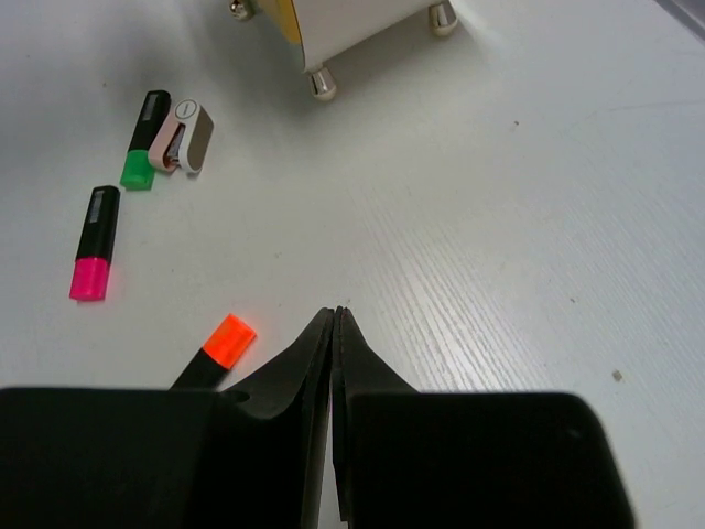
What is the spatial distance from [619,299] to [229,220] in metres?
0.304

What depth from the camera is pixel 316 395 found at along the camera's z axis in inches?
3.28

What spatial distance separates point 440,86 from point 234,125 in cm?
19.1

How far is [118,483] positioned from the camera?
30mm

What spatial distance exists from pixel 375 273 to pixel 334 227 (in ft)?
0.172

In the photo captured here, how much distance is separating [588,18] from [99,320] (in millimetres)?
497

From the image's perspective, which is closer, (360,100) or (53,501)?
(53,501)

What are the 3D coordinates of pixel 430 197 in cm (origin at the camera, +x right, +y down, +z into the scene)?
(6.2, -5.8, 34.4)

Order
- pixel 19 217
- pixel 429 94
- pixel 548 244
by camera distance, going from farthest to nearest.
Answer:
pixel 19 217 → pixel 429 94 → pixel 548 244

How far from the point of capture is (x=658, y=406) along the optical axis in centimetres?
27.1

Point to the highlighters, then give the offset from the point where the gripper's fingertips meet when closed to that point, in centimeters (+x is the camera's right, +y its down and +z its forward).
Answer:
(93, 240), offset (-21.3, -4.2, 21.2)

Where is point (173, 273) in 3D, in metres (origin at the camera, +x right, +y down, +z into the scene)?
(-0.149, 0.002, 0.356)

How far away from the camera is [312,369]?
0.093 meters

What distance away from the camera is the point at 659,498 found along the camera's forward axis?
255mm

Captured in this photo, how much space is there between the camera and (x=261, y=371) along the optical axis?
0.090 meters

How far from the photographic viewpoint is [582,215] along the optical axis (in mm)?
320

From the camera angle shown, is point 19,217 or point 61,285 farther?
point 19,217

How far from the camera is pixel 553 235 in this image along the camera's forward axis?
0.319 m
